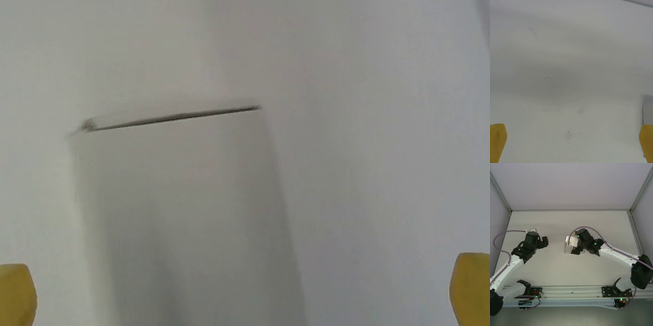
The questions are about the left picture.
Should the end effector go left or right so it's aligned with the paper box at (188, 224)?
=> Left.
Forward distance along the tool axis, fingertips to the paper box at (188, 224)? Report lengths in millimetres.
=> The paper box at (188, 224): 130 millimetres.
